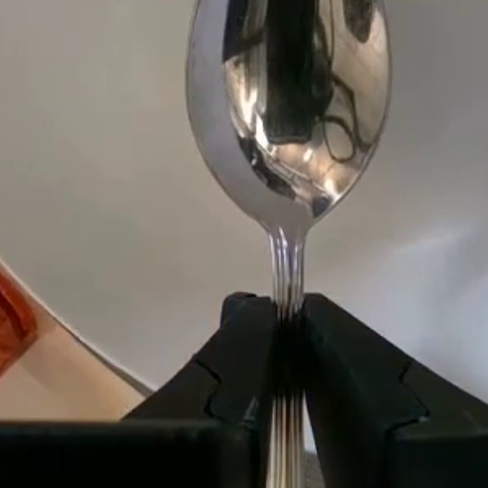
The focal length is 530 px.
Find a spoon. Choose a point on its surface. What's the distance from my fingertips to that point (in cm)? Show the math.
Where the fingertips would meet: pixel (290, 316), depth ≈ 11.0 cm
Spoon: pixel (289, 38), depth ≈ 9.1 cm
Forward = object depth - fingertip depth = 9.1 - 11.0 = -1.9 cm
Right of the fingertips ≈ -0.2 cm
Down from the fingertips ≈ -5.1 cm
Total distance = √(forward² + right² + down²) = √((-1.9)² + (-0.2)² + (-5.1)²) = 5.4 cm
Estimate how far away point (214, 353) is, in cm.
7.5
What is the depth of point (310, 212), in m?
0.096
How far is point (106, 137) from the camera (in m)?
0.191
